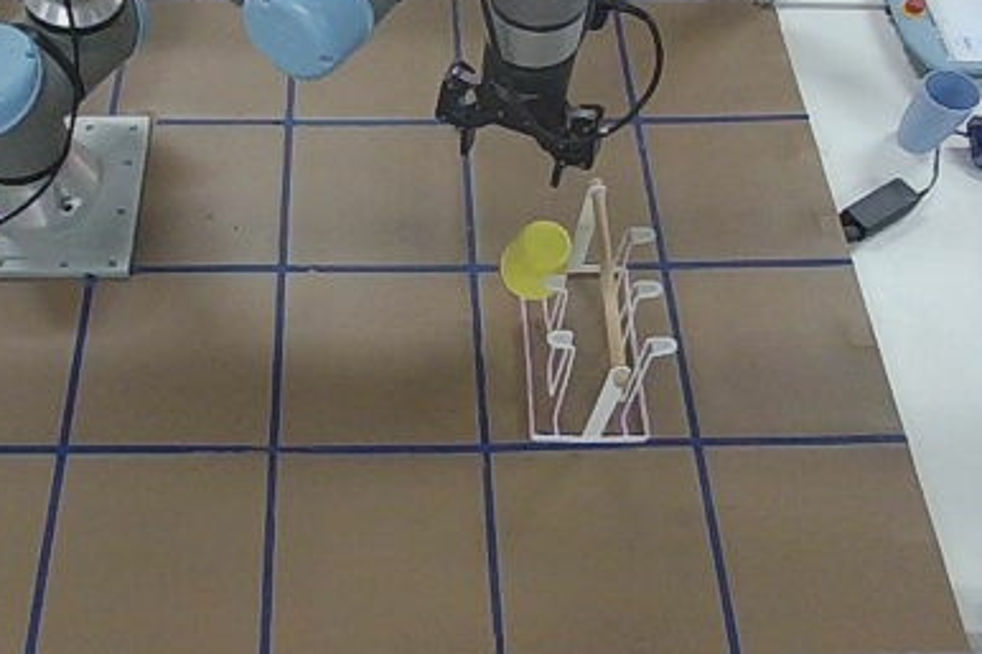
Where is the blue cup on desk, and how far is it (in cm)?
(940, 103), 129.8 cm
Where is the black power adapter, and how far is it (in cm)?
(889, 199), 129.6 cm
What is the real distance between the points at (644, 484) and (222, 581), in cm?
47.1
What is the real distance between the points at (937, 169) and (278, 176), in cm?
94.2
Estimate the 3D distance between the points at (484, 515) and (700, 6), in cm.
86.0
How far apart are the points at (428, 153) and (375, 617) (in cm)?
61.1
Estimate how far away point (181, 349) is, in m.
1.126
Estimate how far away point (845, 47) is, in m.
1.464
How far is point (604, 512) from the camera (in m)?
1.023
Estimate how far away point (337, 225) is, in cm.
121.5
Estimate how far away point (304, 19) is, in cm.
59.1
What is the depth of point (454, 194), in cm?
123.5
